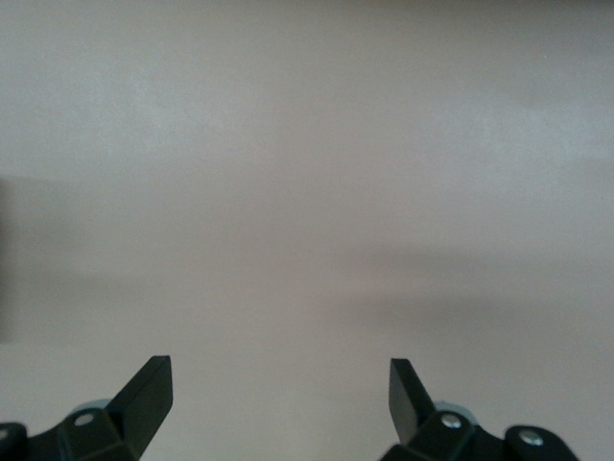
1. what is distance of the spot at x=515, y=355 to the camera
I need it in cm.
58.9 centimeters
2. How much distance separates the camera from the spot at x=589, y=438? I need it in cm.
61.4 centimeters
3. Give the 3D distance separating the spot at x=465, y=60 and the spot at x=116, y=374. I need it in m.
0.700 meters
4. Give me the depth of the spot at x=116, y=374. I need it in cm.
57.6 centimeters
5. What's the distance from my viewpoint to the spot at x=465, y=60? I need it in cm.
51.6 centimeters
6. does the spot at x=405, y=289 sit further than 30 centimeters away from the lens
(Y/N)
Y
